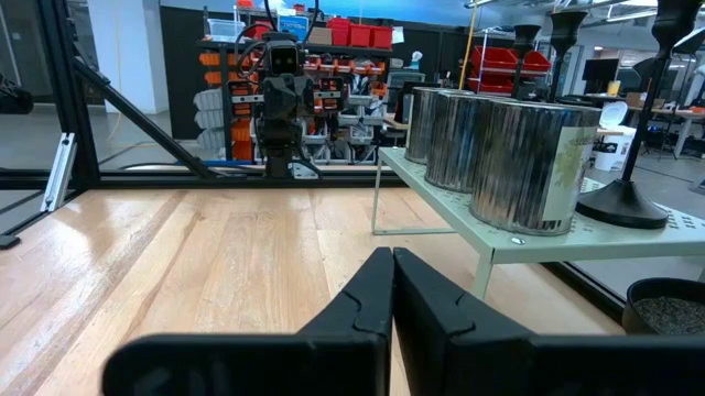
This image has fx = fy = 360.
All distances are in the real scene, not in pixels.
1. Q: distance between the spot at pixel x=327, y=55 and the spot at pixel x=652, y=166? No need to be exact.
Around 437 centimeters.
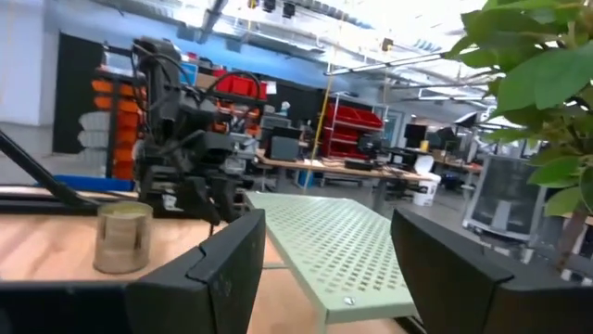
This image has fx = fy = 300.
2. Q: distance between the spot at pixel x=387, y=56 and the spot at pixel x=267, y=53? No need to be exact.
Around 193 centimeters.
